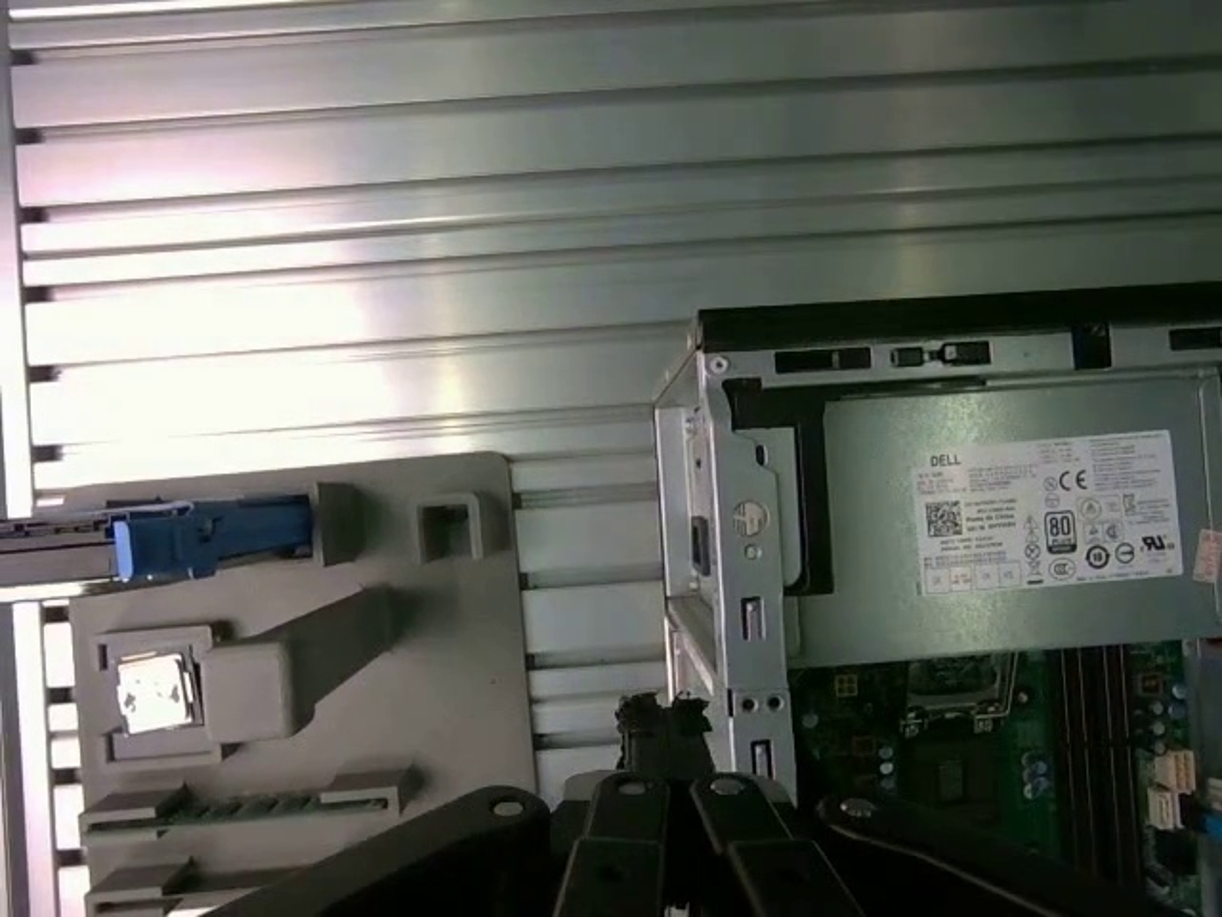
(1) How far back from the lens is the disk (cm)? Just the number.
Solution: 24.7
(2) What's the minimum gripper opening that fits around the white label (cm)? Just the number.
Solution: 4.2
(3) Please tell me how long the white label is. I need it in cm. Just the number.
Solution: 7.6
